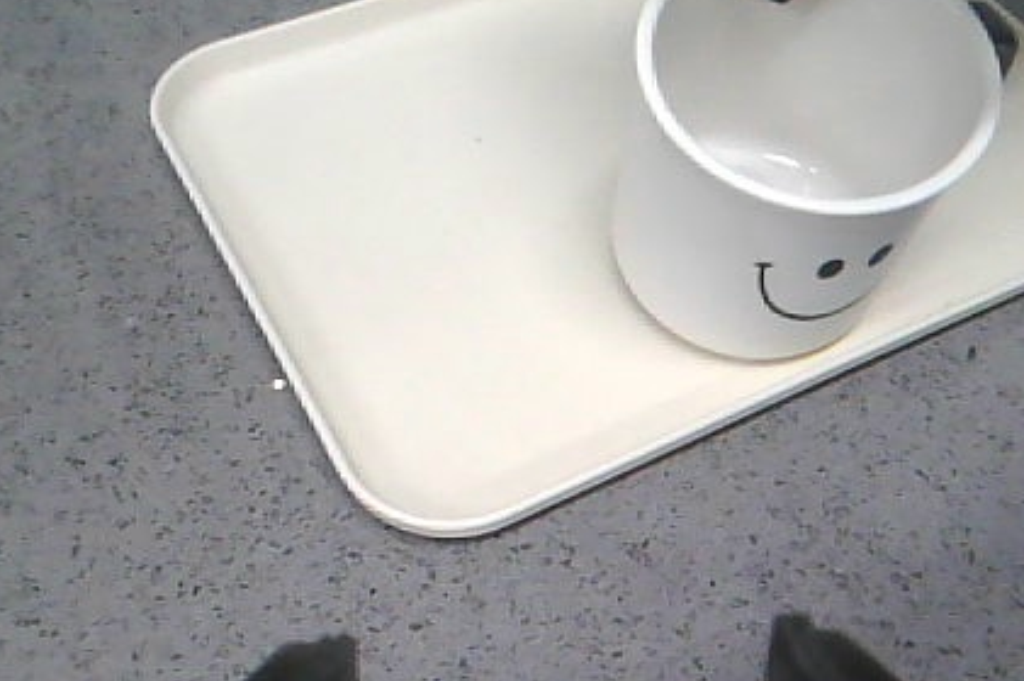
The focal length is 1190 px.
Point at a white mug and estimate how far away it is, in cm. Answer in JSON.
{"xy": [806, 125], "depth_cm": 37.7}
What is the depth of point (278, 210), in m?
0.394
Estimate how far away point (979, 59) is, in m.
0.317
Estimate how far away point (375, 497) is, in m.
0.320
